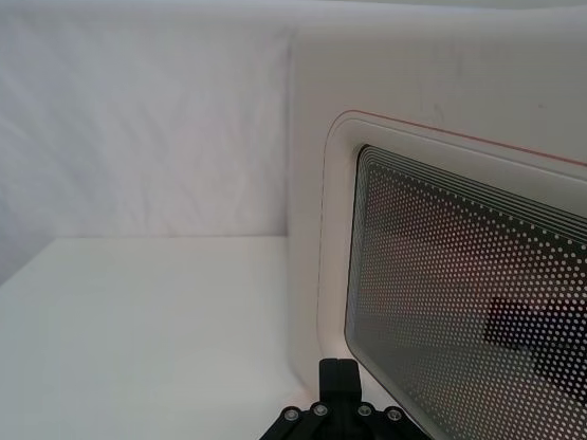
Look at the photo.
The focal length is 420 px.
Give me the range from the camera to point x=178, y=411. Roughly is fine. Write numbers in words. Thirty-one centimetres
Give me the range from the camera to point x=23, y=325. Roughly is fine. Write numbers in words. Forty centimetres
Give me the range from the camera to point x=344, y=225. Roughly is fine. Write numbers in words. Twenty-five centimetres
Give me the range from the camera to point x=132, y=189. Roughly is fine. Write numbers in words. Fifty-five centimetres
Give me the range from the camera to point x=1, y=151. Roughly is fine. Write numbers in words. Fifty-two centimetres
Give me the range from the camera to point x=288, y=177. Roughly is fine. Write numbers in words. Fifty-six centimetres
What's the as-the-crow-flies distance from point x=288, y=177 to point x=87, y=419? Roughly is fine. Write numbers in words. Thirty-six centimetres
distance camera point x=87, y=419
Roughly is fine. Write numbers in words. Thirty centimetres
